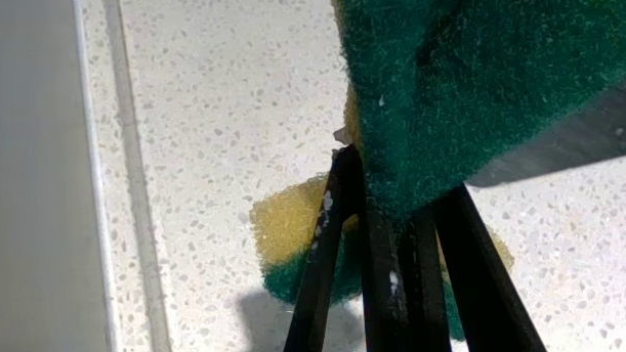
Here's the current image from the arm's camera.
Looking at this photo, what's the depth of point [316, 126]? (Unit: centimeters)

36 cm

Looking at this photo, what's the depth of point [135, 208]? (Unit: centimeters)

30 cm

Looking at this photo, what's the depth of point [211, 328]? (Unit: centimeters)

31 cm

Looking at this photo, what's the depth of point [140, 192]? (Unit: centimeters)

32 cm

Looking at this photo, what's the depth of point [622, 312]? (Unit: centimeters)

31 cm

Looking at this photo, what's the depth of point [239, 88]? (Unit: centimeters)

37 cm

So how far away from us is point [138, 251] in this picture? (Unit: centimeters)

29 cm

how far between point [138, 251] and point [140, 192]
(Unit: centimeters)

4 cm

